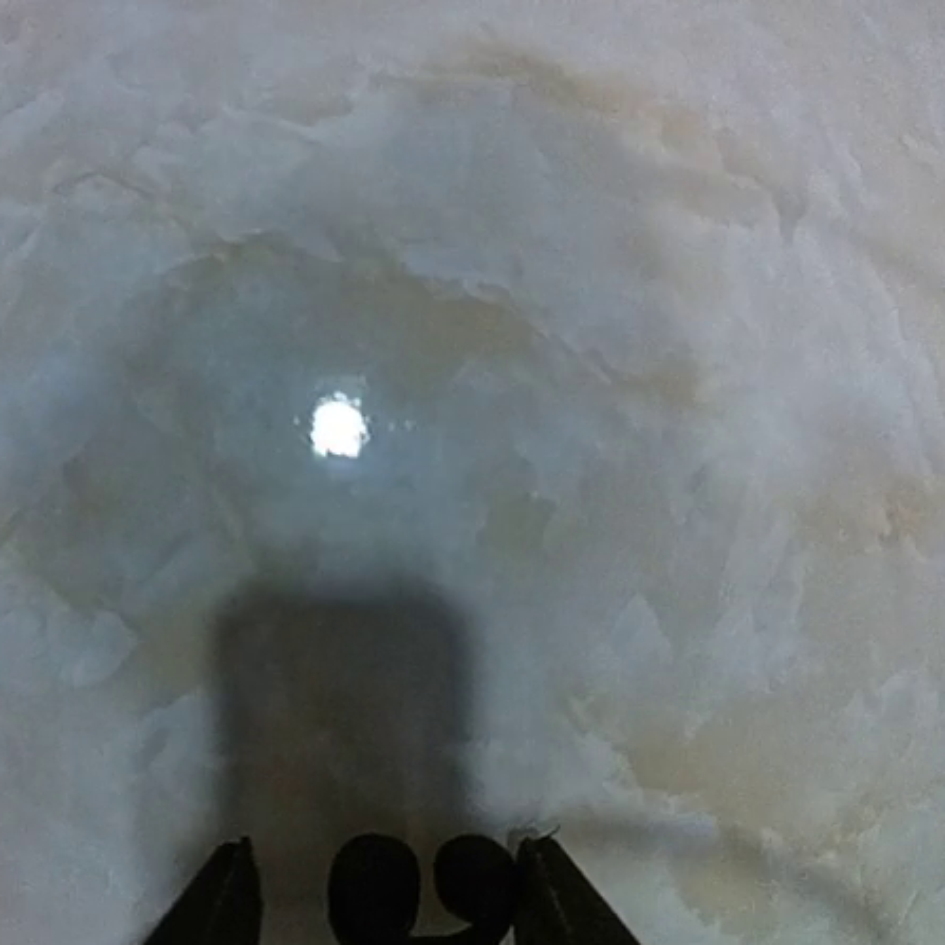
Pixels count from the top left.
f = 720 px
[INFO] the small black curved earbud at (373,897) L-R distance from jaws: 2 millimetres left
